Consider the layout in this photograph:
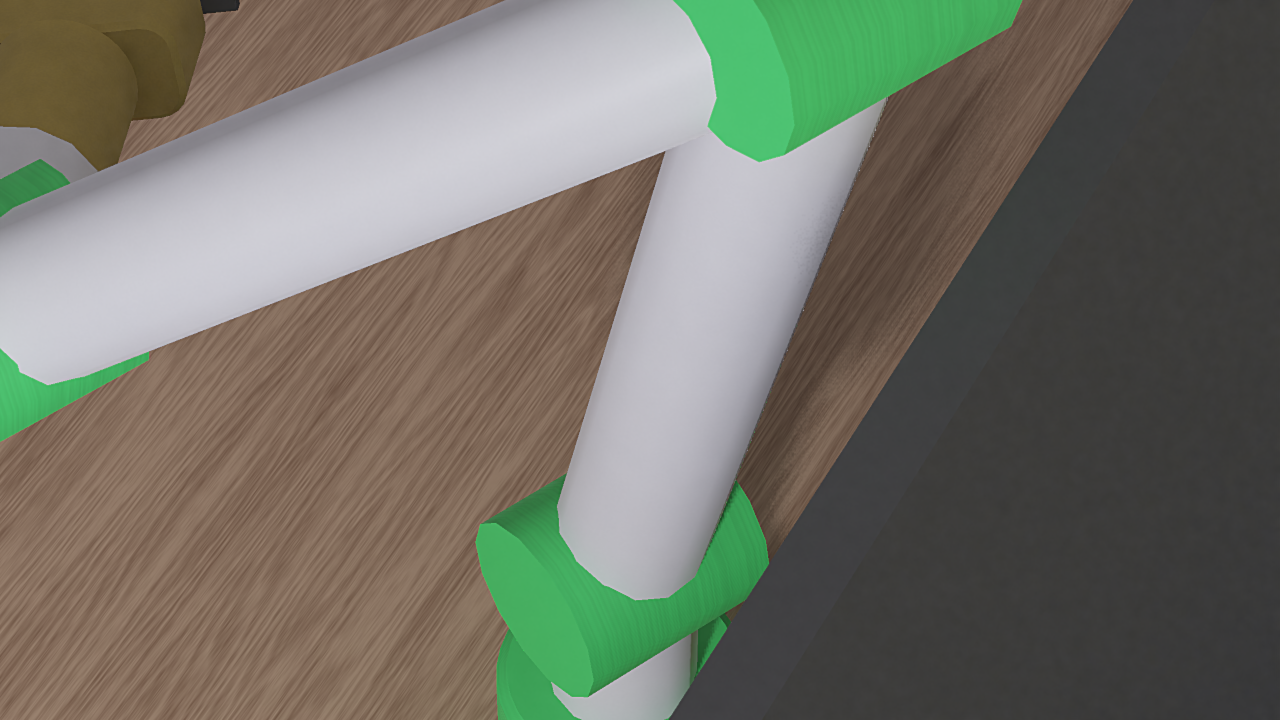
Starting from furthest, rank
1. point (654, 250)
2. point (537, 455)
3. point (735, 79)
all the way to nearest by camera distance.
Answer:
point (537, 455), point (654, 250), point (735, 79)

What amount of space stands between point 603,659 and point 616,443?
0.393ft

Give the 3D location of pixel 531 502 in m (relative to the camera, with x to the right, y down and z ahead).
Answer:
(-0.037, 0.049, 1.350)

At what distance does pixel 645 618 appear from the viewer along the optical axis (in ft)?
4.392

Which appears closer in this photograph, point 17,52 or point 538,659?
point 17,52

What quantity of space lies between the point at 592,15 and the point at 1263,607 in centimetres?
76.4

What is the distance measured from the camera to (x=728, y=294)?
1.134 meters

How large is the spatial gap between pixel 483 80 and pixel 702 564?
33.4 centimetres

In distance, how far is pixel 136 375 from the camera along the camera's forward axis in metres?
1.550

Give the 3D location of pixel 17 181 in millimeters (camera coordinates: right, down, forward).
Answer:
(-186, -53, 1170)

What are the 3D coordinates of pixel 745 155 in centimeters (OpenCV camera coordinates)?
(2.8, -5.4, 103.1)

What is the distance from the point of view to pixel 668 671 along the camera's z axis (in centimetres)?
138.9

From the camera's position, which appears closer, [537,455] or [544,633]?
[544,633]

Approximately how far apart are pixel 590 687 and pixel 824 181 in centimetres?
32.1

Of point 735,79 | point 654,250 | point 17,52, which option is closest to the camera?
point 735,79

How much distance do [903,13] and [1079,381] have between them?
0.184 meters

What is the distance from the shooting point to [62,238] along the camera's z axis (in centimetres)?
112.7

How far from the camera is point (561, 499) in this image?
1.332 m

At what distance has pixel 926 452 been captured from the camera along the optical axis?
1.006 meters

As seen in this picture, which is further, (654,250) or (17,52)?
(17,52)

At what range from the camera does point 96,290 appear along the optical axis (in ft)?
3.685

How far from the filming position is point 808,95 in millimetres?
995

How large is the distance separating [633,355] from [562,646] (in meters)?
0.184
